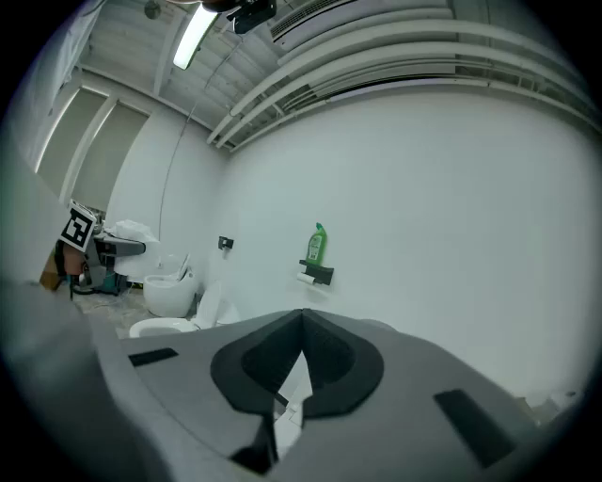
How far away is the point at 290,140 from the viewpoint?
1271 mm

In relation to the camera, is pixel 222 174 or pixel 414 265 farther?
pixel 222 174

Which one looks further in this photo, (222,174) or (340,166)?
(222,174)

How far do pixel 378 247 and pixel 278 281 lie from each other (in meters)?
0.658

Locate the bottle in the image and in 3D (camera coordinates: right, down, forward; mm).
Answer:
[316,246], at (79, 38, 777)

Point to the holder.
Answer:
(316, 273)

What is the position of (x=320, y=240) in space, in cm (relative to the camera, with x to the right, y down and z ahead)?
(9.9, 0.7, 77.3)

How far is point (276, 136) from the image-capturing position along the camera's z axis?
4.831 feet

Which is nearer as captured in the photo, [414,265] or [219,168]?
[414,265]

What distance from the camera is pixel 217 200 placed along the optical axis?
2.112 meters

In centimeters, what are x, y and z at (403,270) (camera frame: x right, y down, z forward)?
(43.9, 13.7, 53.6)

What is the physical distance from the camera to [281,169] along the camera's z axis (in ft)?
3.997

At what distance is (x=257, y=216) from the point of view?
49.76 inches

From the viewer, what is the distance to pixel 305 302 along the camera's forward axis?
0.785m

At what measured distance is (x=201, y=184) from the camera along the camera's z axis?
79.21 inches

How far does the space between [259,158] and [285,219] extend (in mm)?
1073

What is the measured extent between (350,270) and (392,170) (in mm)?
578

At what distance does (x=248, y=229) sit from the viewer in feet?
4.275

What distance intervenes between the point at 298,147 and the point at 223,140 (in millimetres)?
1663
